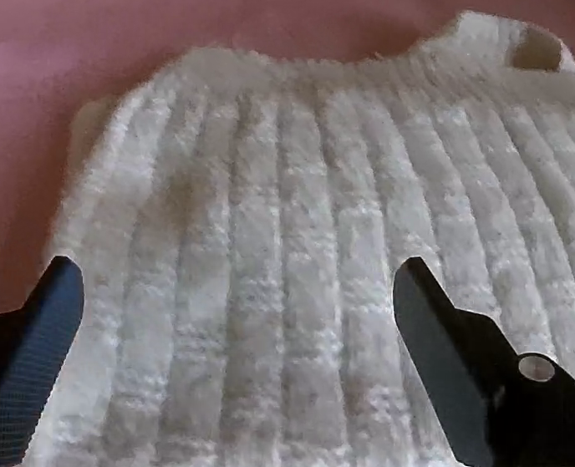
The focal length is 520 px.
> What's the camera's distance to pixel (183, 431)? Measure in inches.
5.6 in
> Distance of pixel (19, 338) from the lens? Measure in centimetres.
7.9 cm
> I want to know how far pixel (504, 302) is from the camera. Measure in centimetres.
16.6 cm
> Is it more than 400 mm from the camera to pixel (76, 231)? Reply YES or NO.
NO
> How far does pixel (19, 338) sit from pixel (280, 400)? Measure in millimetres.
88 mm
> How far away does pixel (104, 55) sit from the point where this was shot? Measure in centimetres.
32.2 cm
